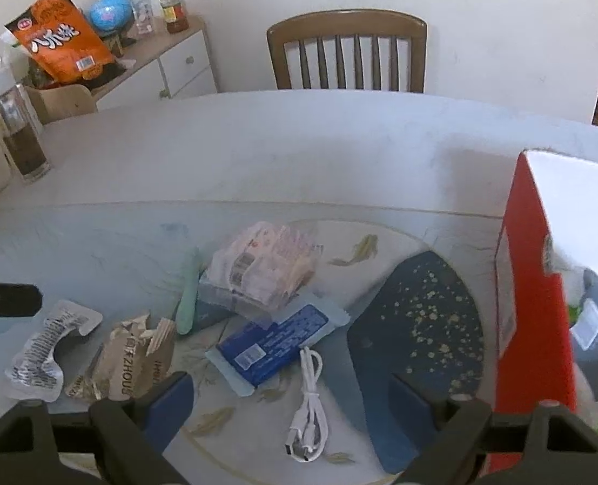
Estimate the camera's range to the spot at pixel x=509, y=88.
42.8 inches
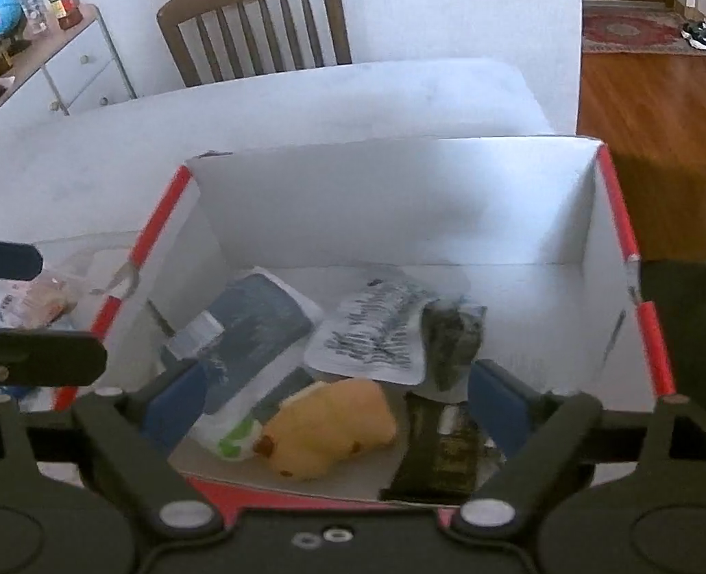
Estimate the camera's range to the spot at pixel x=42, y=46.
42.0 inches
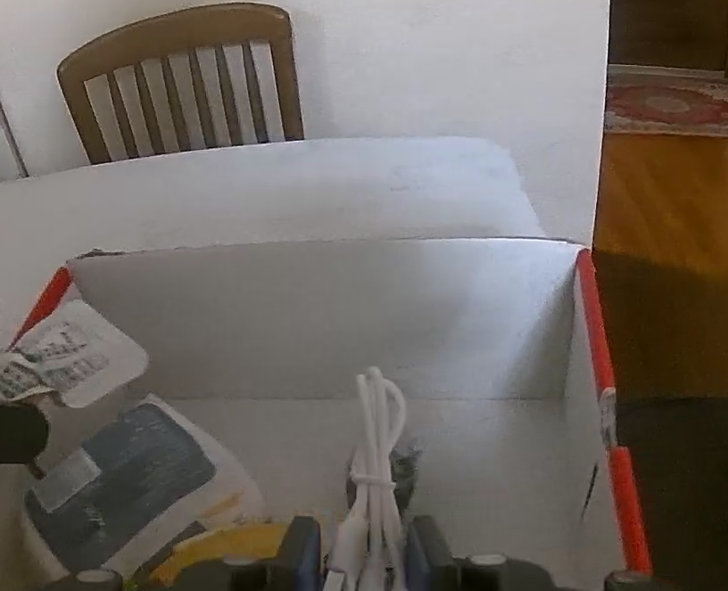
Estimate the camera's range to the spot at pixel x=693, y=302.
61.5 inches
